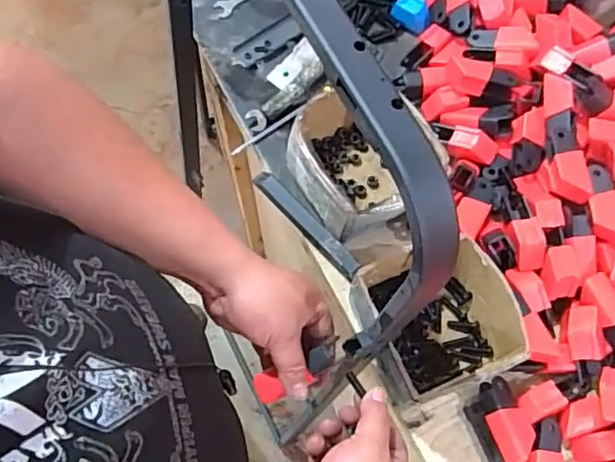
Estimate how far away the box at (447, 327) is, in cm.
60.8
